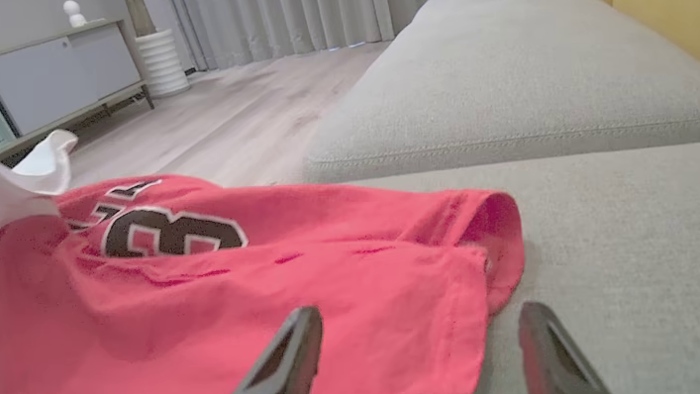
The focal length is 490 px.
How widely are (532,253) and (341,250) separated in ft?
0.332

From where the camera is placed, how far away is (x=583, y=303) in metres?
0.204

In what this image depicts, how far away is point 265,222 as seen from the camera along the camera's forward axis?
0.923 feet

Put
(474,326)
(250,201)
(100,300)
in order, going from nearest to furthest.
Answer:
(474,326)
(100,300)
(250,201)

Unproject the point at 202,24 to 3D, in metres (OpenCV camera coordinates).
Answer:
(-1.061, -1.242, 3.983)

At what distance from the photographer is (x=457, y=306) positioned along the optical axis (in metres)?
0.181

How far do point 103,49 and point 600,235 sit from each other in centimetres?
302.5

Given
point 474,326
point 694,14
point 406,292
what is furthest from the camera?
point 694,14

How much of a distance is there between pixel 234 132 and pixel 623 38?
68.09 inches

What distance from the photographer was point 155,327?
0.226 metres

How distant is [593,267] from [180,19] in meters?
4.219

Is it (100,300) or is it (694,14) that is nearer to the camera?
(100,300)

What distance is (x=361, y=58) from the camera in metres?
3.171

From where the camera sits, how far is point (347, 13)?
3.656 m

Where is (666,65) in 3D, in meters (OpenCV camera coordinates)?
(0.398, -0.168, 0.599)

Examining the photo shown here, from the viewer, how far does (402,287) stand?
19.4 centimetres

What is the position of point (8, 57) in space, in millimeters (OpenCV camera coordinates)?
(-1408, -563, 2294)

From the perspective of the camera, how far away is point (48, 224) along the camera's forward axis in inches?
11.21

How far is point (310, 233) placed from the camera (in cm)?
26.7

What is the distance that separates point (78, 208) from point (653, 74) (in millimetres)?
612

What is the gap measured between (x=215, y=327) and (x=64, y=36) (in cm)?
280.8

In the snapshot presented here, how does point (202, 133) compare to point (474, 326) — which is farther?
point (202, 133)

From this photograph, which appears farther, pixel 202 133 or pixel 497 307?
pixel 202 133
